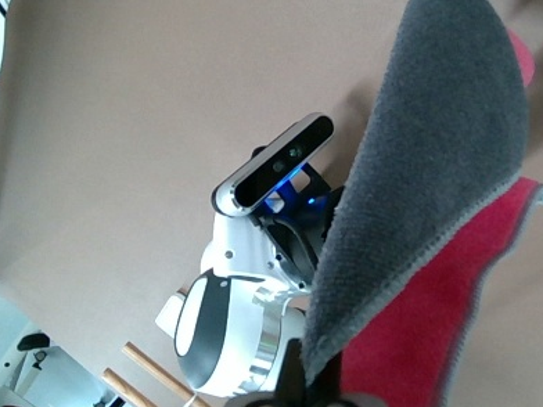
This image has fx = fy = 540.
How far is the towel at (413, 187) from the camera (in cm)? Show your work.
Actual size ~ 4.3 cm
Edges: (352, 166), (481, 211)
Size in the image = sqrt((481 - 352)**2 + (211 - 166)**2) = 137 px
Depth = focal length * actual size / size in the image = 540 * 4.3 / 137 = 16.9 cm
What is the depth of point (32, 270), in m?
0.979
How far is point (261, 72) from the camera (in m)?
0.525
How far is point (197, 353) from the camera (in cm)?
39.2
